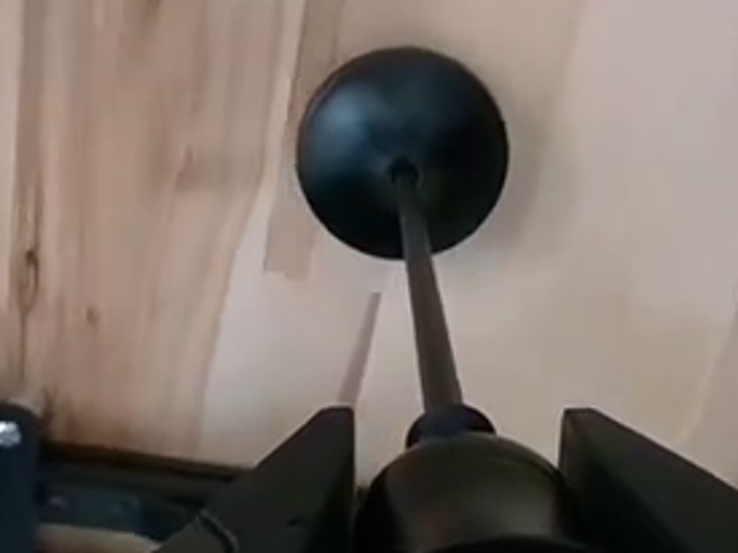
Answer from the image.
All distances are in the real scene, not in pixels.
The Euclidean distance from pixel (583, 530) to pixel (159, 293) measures 246mm.
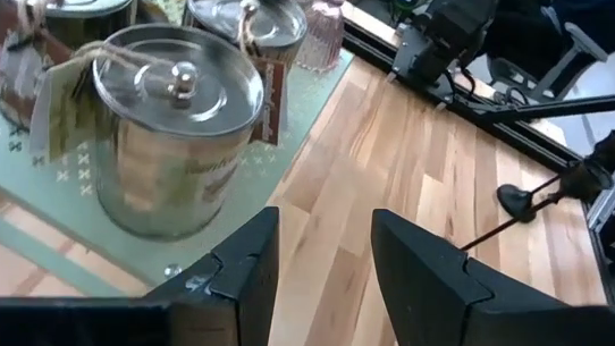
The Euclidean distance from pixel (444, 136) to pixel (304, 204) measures 330mm.
